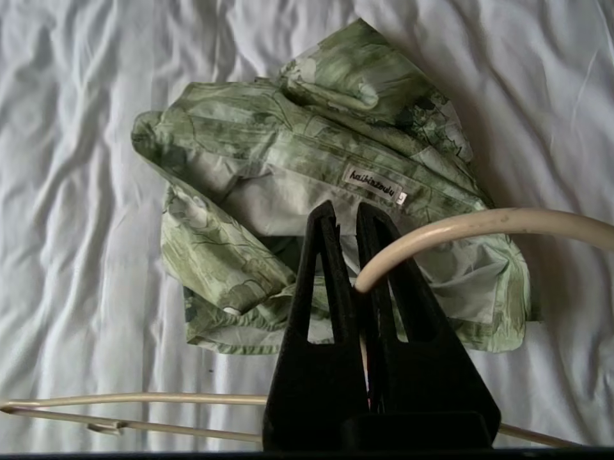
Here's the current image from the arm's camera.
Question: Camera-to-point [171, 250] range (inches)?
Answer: 15.3 inches

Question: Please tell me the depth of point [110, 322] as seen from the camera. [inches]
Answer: 16.9 inches

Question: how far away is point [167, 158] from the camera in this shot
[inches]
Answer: 14.0 inches

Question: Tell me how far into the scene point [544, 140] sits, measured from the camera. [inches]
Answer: 15.2 inches

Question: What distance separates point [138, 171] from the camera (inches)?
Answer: 16.8 inches

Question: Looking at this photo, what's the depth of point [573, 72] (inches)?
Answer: 15.0 inches

